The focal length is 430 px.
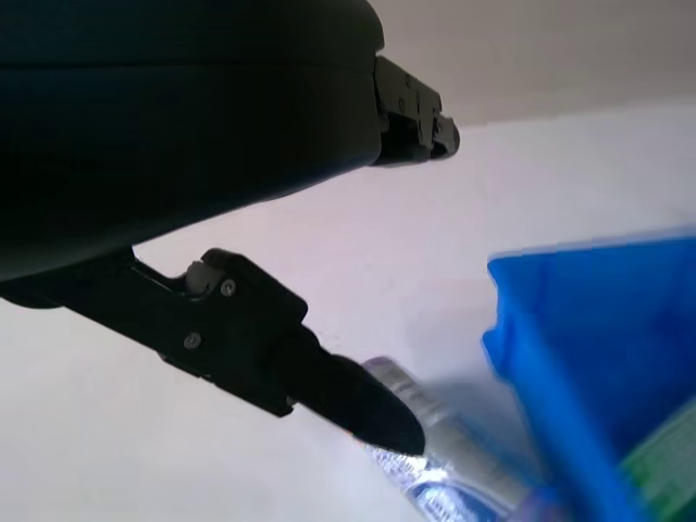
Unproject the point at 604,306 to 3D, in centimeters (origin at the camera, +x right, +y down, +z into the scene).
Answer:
(16.7, 3.2, 27.5)

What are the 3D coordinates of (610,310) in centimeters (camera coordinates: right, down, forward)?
(17.2, 3.5, 27.6)

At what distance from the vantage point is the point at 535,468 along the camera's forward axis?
23.5 cm

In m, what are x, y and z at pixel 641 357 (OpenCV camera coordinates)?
(0.193, 0.066, 0.277)

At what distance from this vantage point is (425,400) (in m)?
0.232

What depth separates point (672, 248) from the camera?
24.9cm

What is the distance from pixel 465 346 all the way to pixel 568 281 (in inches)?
3.10

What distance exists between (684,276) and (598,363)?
74 mm

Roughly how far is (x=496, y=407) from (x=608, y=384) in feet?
0.243

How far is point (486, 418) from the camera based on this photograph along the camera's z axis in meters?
0.258

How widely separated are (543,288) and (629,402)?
85 mm

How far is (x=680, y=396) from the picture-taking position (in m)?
0.257

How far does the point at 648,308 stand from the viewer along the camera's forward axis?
276 millimetres

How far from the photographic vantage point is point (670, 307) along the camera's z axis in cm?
27.4

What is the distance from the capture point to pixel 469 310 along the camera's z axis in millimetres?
316

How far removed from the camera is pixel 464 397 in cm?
26.7
